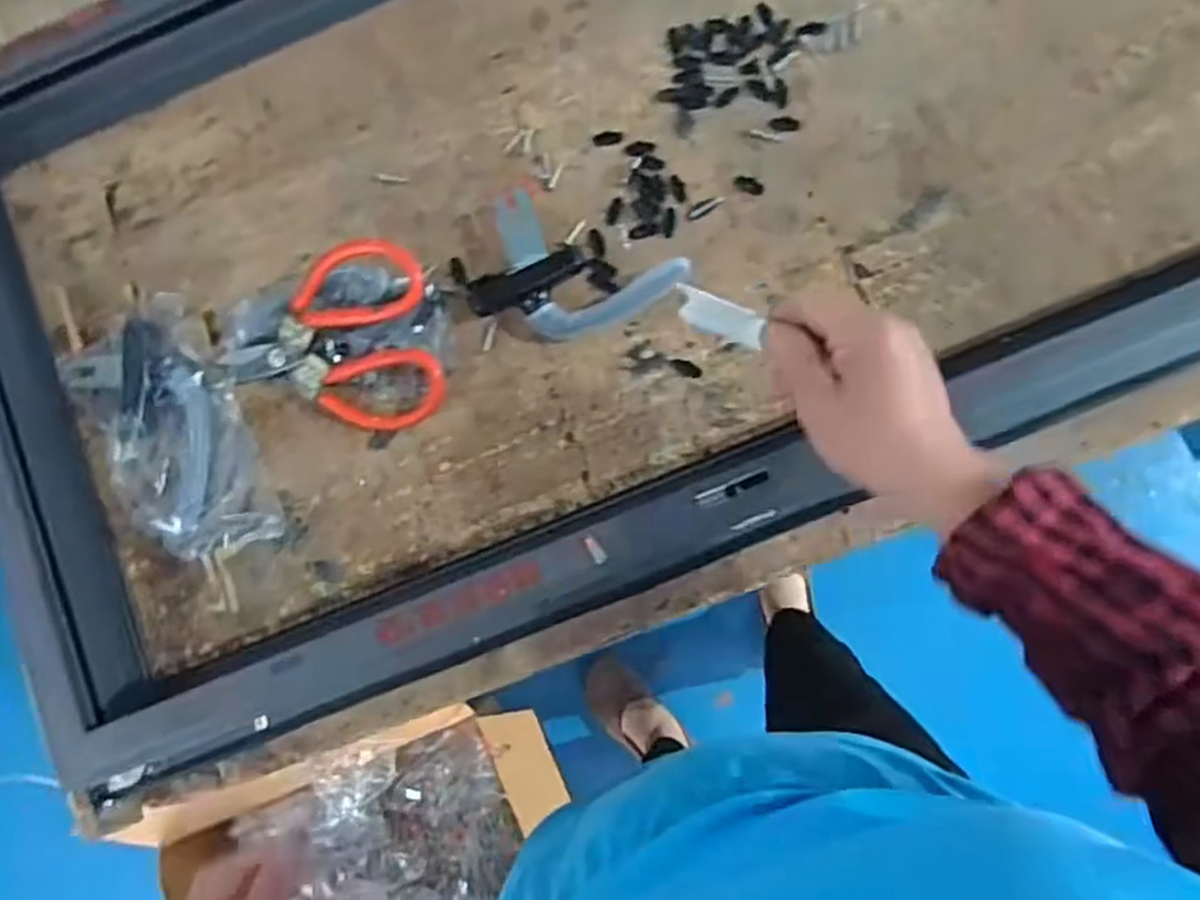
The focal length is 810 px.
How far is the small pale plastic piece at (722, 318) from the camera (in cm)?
45.1
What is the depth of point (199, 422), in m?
0.589
